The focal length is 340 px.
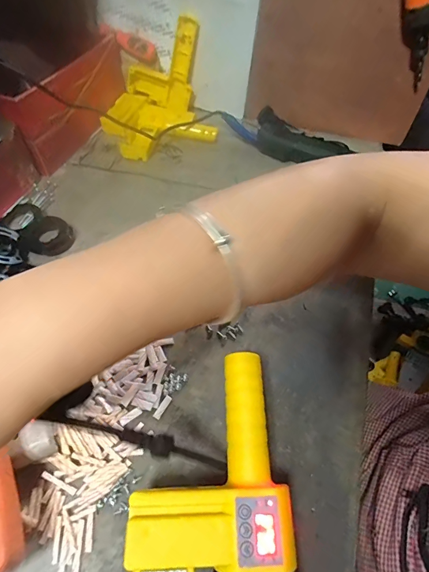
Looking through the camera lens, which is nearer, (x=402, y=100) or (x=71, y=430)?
(x=71, y=430)

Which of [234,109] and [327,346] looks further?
[234,109]

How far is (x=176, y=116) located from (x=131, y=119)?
0.271ft

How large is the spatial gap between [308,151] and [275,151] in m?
0.057

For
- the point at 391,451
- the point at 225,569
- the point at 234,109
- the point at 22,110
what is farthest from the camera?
the point at 234,109

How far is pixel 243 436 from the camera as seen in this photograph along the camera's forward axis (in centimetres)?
26.5

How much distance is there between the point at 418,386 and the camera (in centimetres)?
107.0

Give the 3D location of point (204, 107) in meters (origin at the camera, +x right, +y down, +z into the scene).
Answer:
(-0.019, -0.350, 0.672)

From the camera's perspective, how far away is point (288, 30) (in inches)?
24.21

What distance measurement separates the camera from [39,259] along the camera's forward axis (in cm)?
43.8

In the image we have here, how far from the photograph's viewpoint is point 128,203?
1.675 ft

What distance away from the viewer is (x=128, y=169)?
0.558 metres

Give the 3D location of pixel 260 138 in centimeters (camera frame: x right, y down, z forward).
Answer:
(7.9, -25.1, 58.3)

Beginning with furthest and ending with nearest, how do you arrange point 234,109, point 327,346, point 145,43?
point 234,109, point 145,43, point 327,346

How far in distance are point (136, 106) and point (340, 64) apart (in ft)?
1.234

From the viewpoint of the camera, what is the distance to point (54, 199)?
1.663ft

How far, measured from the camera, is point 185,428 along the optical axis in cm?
31.8

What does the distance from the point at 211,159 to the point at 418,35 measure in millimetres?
332

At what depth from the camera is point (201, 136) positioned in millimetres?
614

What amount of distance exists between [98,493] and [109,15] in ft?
2.357

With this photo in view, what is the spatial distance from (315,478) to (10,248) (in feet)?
1.433

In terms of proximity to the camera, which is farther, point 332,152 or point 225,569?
point 332,152

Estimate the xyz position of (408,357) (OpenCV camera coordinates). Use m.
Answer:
(0.643, 0.238, 1.136)
